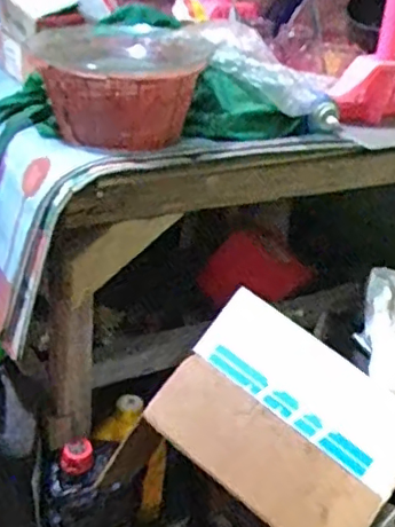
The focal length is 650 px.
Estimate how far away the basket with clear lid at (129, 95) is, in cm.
78.9
